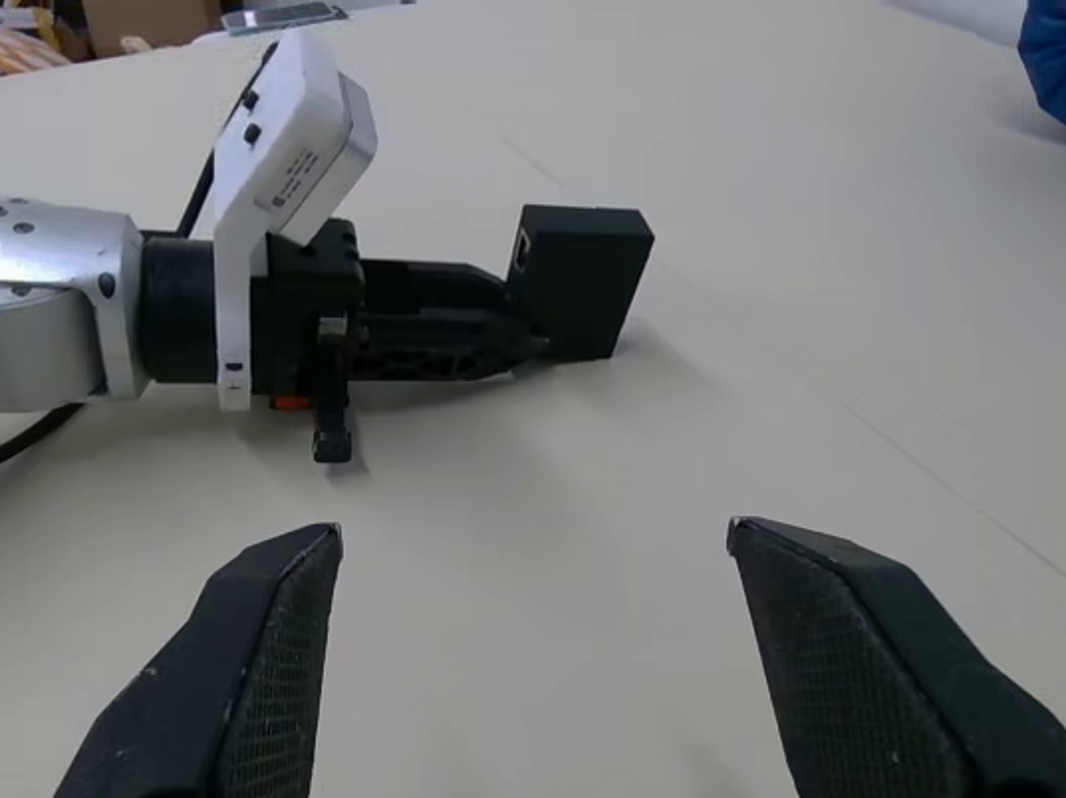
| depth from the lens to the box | 28.1 centimeters |
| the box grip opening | 4.7 centimeters |
